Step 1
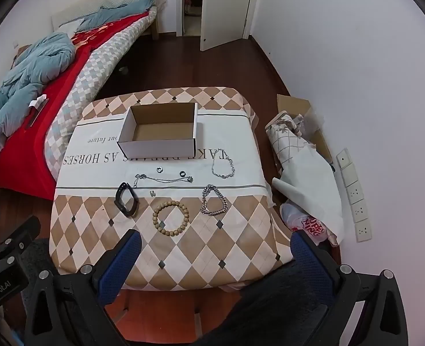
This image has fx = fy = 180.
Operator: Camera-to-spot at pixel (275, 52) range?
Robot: The depth is 130.7 cm.
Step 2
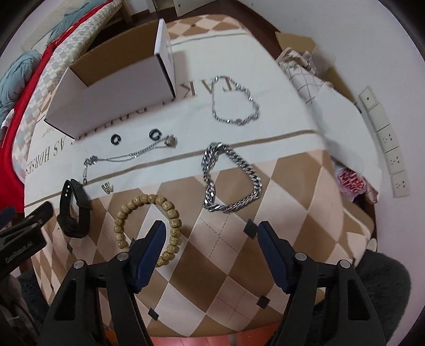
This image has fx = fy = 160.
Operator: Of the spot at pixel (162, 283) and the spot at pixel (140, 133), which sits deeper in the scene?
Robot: the spot at pixel (140, 133)
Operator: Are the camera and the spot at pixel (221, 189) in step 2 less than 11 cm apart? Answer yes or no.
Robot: no
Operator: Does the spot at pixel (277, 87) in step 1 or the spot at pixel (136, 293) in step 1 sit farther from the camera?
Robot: The farther one is the spot at pixel (277, 87) in step 1.
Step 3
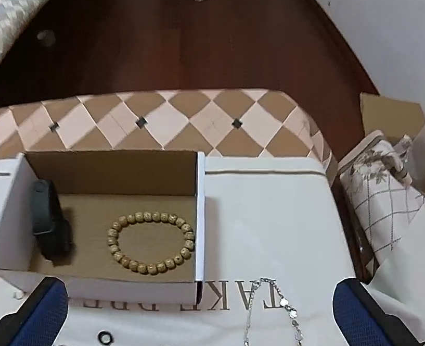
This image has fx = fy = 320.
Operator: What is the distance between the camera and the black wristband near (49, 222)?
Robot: Roughly 26.1 cm from the viewpoint.
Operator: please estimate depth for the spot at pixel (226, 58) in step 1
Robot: The spot at pixel (226, 58) in step 1 sits about 152.6 cm away.
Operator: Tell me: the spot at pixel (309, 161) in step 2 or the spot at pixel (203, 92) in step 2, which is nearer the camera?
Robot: Should be the spot at pixel (309, 161) in step 2.
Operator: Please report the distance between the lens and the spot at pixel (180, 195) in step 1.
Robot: The depth is 38.6 cm.
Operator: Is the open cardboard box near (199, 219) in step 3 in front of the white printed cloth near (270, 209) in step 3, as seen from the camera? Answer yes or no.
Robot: yes
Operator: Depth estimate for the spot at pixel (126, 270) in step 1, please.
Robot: Estimated at 7.9 cm.
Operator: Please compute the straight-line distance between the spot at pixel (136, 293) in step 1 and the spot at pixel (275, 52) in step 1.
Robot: Close to 202.9 cm.
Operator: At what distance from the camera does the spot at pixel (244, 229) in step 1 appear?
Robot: I'd estimate 36.0 cm.
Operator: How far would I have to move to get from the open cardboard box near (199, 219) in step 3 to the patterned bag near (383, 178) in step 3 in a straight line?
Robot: Roughly 59.5 cm in a straight line.
